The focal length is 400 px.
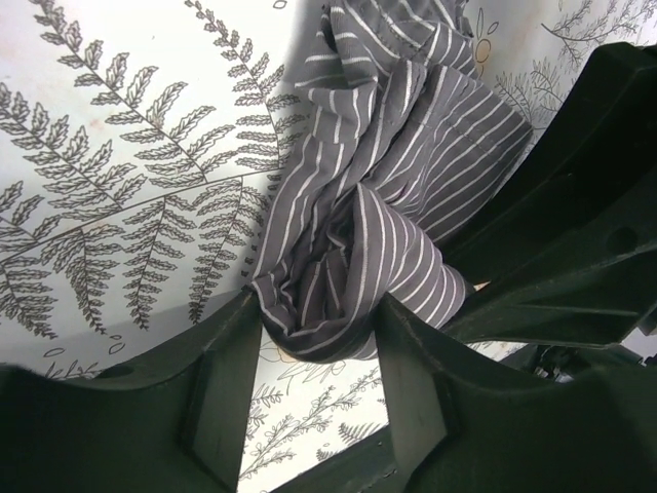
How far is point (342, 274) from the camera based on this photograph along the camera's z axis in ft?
0.453

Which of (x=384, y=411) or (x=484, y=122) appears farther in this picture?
(x=384, y=411)

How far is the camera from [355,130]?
0.412 ft

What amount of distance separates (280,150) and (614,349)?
0.474m

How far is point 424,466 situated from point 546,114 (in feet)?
0.682

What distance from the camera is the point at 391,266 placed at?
5.33 inches

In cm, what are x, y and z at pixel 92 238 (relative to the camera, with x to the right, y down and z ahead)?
(-6.2, -0.3, 10.8)

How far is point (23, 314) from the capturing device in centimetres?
10.7

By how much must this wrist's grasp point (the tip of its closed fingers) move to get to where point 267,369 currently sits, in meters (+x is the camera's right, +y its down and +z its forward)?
(-0.022, 0.034, 0.026)

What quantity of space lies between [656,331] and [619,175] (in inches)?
2.58

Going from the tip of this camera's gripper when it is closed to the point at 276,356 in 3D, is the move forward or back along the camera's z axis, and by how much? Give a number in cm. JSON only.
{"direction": "forward", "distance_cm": 2.6}

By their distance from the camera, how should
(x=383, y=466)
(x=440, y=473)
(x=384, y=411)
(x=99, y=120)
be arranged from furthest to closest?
(x=383, y=466), (x=384, y=411), (x=99, y=120), (x=440, y=473)

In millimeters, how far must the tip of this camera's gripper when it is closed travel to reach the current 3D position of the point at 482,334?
77

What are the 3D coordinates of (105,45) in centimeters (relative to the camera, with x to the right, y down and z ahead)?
(-4.9, -4.7, 9.1)

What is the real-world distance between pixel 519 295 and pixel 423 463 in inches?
3.83

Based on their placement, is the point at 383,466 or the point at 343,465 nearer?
the point at 343,465

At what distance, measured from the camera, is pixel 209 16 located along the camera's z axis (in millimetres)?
101

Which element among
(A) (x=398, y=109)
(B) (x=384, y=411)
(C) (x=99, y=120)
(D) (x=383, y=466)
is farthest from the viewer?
(D) (x=383, y=466)

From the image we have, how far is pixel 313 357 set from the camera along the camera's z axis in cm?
13.6

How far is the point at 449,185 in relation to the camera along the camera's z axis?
0.541ft

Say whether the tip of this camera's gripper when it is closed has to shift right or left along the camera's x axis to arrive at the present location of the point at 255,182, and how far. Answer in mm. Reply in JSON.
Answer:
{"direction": "left", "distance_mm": 20}

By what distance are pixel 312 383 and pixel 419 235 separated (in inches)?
3.88

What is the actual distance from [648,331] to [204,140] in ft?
0.601

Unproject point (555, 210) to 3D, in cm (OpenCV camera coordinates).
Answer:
(9.8, -1.7, 16.6)

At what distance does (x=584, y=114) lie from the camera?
146 millimetres

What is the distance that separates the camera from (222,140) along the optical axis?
118 millimetres

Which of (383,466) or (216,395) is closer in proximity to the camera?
(216,395)
